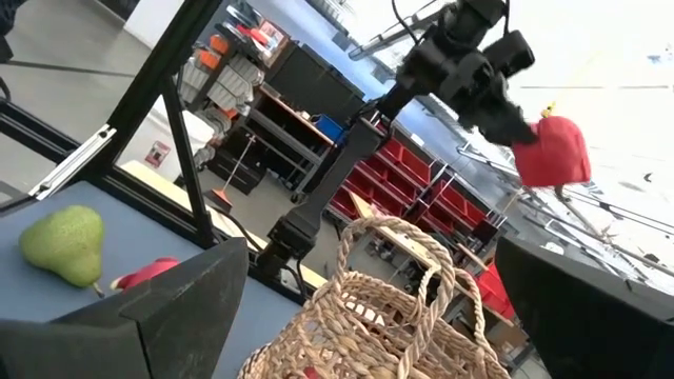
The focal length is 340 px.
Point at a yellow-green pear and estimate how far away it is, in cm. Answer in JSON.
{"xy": [61, 241], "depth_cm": 37.0}
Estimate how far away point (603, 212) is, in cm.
453.3
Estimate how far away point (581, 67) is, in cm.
327.7
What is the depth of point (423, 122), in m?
4.711
